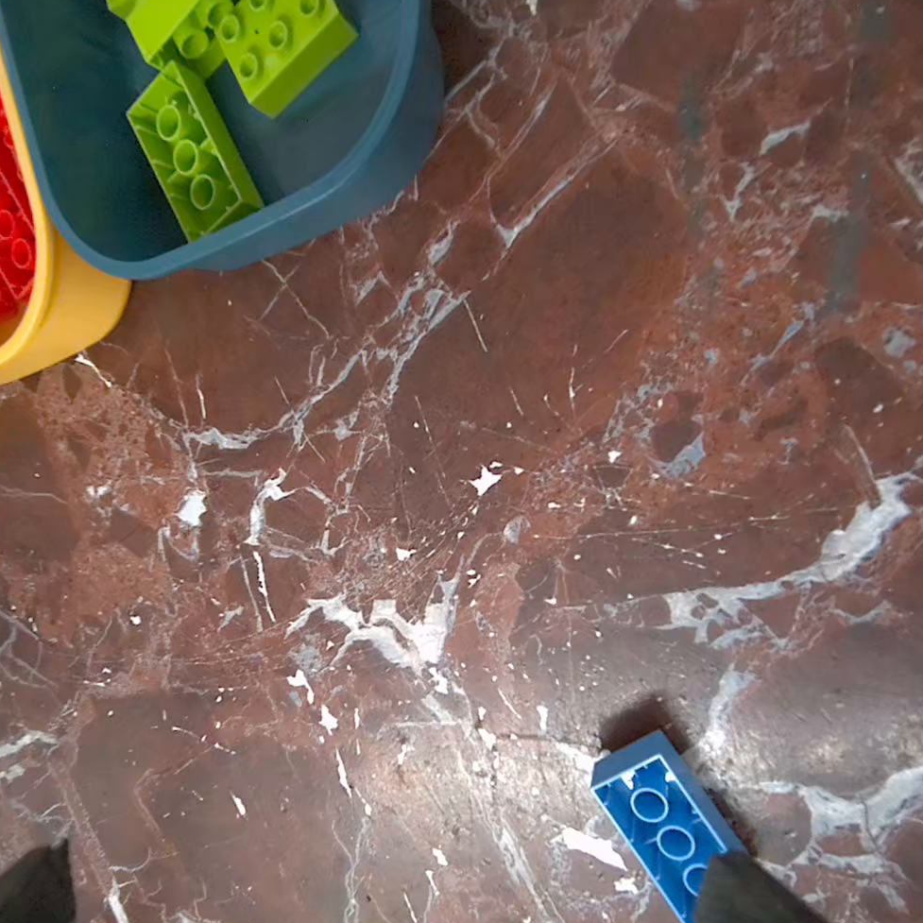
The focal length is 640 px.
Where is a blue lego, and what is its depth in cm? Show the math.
Location: (648, 791)
Edge pixels: (636, 855), (712, 803)
Size in pixels = √((712 − 636)² + (855 − 803)²) = 92 px
True size ≈ 3.5 cm
Depth = focal length × true size / size in pixels = 640 × 3.5 / 92 = 24.3 cm
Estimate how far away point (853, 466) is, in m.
0.219
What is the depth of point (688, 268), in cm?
22.8
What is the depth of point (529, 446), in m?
0.261
